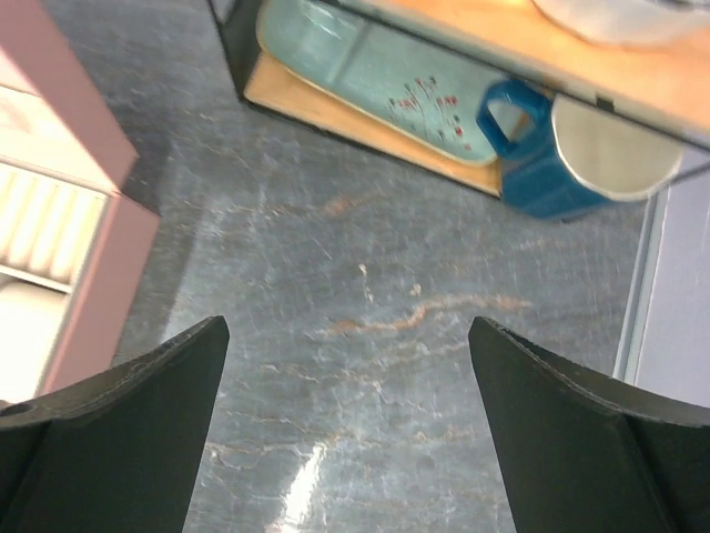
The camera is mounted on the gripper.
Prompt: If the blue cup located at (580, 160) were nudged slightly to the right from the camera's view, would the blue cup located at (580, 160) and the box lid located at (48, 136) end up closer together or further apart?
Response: further apart

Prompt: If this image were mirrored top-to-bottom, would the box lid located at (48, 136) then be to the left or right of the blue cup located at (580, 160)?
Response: left

